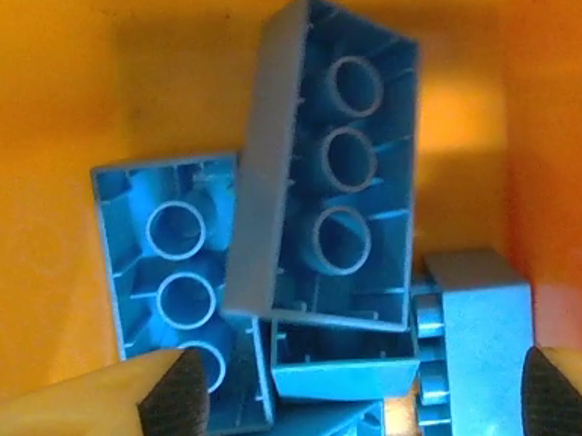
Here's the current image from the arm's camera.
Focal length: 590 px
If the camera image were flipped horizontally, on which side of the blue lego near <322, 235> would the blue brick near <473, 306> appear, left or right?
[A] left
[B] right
[A] left

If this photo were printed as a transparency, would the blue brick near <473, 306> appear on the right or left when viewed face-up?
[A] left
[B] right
[B] right

